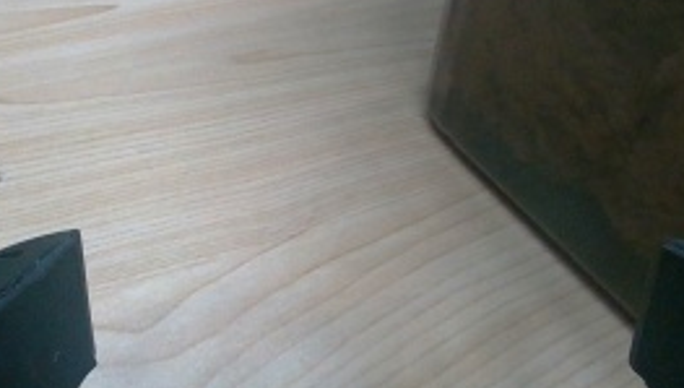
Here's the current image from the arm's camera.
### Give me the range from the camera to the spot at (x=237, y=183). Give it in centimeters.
19cm

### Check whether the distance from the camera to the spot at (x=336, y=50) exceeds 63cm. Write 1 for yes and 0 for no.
0

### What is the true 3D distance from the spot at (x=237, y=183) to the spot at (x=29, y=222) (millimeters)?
66mm

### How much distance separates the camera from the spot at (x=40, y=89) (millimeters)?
207mm

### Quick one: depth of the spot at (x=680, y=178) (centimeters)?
15cm

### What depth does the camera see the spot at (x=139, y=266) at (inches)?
6in

